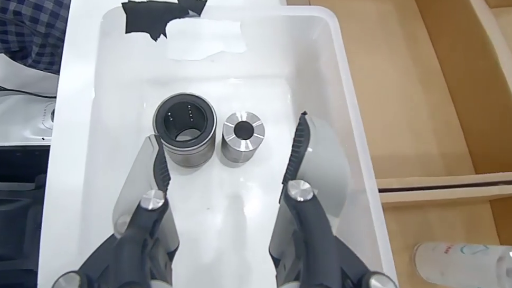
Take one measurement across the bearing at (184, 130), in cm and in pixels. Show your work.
Physical size: about 4.8 cm
Edges: (154, 130), (215, 130)
Apparent size = 215 - 154 = 61 px
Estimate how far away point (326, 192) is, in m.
0.098
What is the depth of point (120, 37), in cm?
21.5
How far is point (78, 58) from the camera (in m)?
0.291
